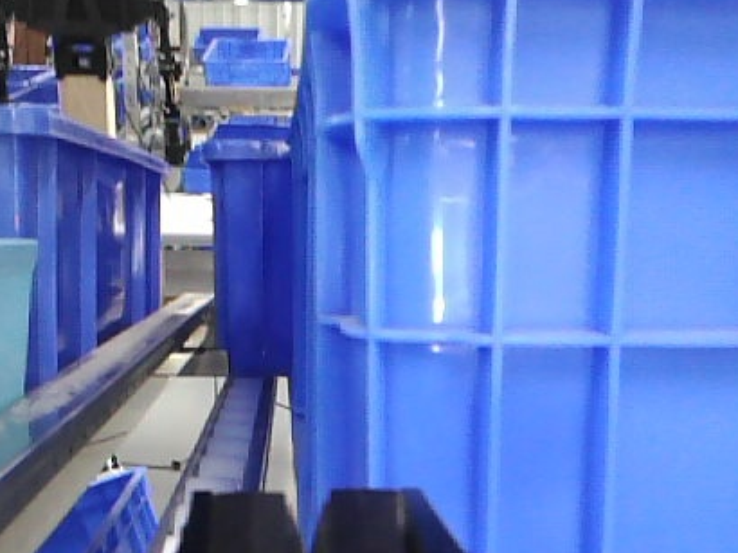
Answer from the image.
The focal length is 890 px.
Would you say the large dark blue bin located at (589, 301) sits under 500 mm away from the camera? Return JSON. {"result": true}
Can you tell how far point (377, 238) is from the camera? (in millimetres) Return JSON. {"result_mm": 226}
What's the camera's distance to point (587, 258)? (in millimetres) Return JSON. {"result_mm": 231}
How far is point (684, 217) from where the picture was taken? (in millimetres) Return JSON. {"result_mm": 231}
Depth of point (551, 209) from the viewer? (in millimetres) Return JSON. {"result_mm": 229}
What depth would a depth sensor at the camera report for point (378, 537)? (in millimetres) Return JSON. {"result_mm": 100}
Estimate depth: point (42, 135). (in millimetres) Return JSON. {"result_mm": 504}
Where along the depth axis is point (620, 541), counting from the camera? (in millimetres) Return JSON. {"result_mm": 243}
